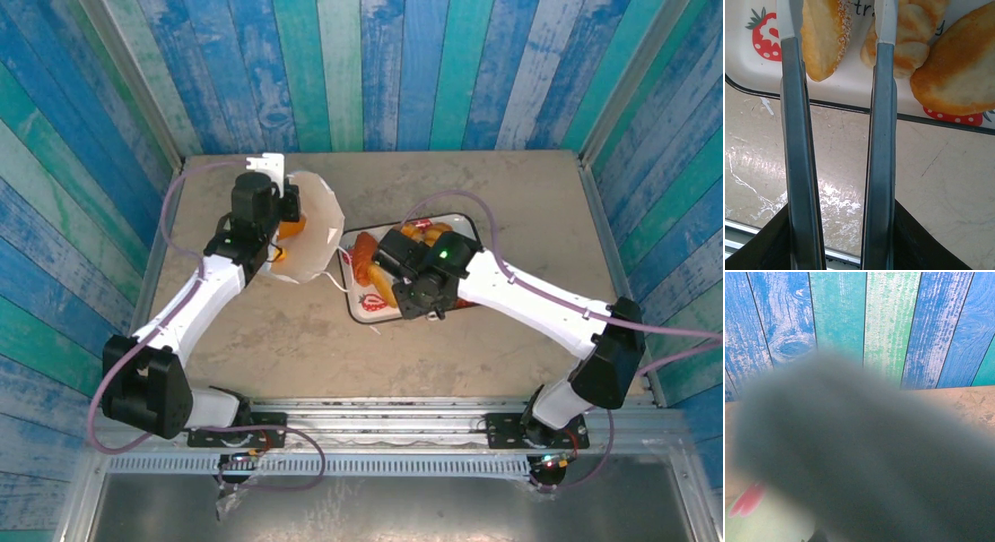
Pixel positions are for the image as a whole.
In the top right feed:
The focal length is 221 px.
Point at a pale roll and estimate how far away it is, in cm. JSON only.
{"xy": [912, 45], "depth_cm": 19.4}
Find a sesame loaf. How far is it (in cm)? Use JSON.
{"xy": [825, 34], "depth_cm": 18.0}
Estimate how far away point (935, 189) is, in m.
0.272
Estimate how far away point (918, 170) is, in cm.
26.6
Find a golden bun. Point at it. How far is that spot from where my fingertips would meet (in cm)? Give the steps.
Where the fingertips would meet: pixel (842, 208), depth ≈ 9.6 cm
Golden bun: pixel (968, 67), depth ≈ 19.0 cm
Forward = object depth − fingertip depth = 19.0 − 9.6 = 9.4 cm
Right of the fingertips ≈ 11.1 cm
Down from the fingertips ≈ -9.0 cm
Distance = √(forward² + right² + down²) = √(9.4² + 11.1² + (-9.0)²) = 17.1 cm
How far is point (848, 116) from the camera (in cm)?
24.9
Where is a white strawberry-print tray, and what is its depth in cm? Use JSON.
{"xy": [732, 62], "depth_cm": 22.4}
